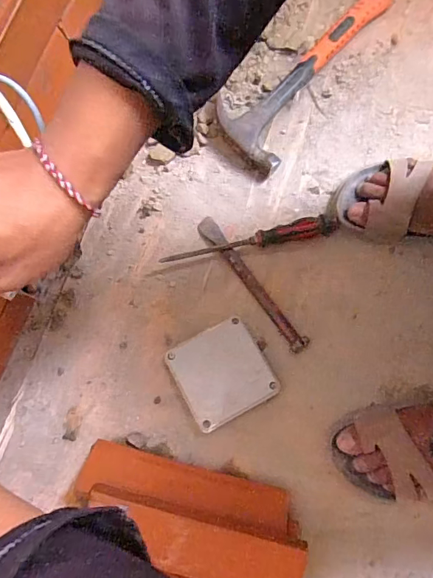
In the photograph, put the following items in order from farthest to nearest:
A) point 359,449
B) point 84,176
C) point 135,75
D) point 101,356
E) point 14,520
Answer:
point 101,356 > point 359,449 > point 84,176 > point 135,75 > point 14,520

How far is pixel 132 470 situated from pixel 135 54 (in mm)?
420

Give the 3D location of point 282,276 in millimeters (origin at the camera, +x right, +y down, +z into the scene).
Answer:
(85, -16, 550)

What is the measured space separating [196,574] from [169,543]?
4.1 cm

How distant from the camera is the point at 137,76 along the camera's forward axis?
0.21 meters

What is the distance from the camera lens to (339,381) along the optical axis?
1.715 ft

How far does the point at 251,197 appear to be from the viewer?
1.842 ft

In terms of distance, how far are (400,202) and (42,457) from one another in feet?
1.74

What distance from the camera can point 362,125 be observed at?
22.82 inches

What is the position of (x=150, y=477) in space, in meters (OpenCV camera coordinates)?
(-0.074, 0.212, 0.478)

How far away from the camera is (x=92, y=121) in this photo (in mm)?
226

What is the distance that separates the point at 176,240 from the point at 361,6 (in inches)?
16.20

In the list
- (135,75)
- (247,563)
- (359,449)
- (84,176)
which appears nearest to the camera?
(135,75)

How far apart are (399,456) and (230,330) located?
233mm

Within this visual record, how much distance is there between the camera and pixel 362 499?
0.50 metres

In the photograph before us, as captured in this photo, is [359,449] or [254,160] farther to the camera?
[254,160]

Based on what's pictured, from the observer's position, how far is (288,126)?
0.58 metres

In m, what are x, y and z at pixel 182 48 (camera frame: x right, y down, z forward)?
(-0.017, -0.120, 0.213)

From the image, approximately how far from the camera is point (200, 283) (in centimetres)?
54.4

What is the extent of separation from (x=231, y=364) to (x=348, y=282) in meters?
0.19

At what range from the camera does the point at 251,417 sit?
1.696 feet

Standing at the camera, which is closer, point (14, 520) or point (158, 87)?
point (14, 520)

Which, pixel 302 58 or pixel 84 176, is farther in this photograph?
pixel 302 58
